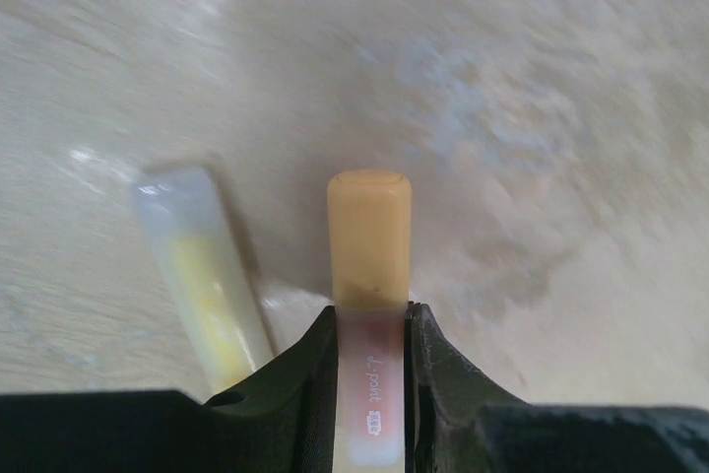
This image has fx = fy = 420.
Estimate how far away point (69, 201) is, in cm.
12.2
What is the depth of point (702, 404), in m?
0.034
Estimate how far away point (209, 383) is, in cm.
14.8
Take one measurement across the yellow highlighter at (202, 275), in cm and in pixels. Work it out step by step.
Physical size ~ 2.5 cm
Opposite edges: (169, 289), (240, 261)
Size in the image = sqrt((240 - 169)**2 + (289 - 261)**2) = 76 px
